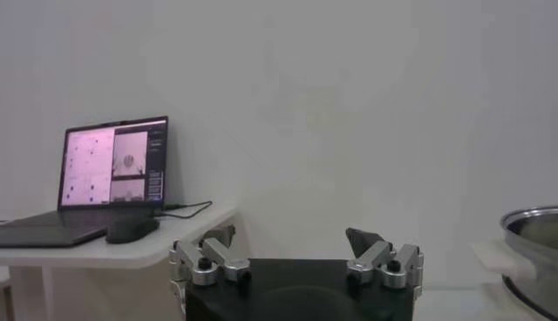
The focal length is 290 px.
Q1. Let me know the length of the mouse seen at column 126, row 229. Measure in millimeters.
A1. About 89 millimeters

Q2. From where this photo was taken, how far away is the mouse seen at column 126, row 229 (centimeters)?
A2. About 50.4 centimeters

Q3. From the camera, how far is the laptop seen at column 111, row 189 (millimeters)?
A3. About 788 millimeters

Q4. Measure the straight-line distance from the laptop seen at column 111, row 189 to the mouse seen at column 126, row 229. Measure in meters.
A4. About 0.348 meters

